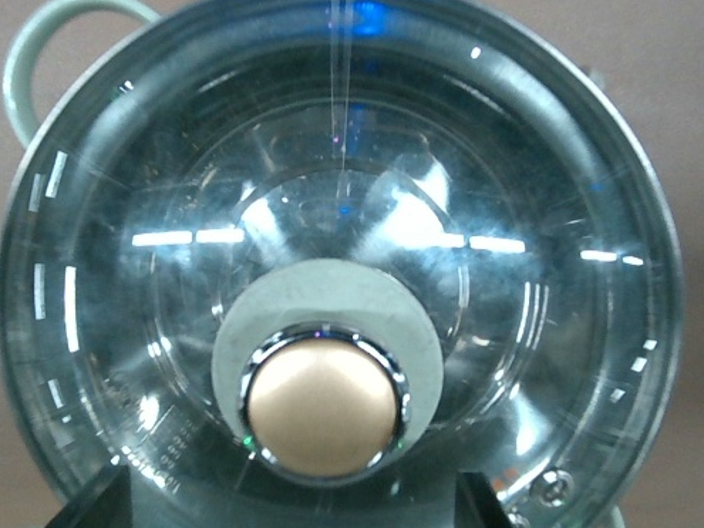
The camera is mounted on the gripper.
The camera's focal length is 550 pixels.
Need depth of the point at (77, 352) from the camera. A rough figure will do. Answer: The point at (77, 352) appears at a camera distance of 21 cm.
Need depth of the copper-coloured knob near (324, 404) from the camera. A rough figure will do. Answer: The copper-coloured knob near (324, 404) appears at a camera distance of 13 cm.
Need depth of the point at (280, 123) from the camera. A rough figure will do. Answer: The point at (280, 123) appears at a camera distance of 22 cm.
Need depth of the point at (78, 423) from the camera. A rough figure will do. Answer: The point at (78, 423) appears at a camera distance of 20 cm.
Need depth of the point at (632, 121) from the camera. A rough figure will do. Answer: The point at (632, 121) appears at a camera distance of 31 cm.
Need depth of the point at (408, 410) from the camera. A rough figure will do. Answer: The point at (408, 410) appears at a camera distance of 14 cm.
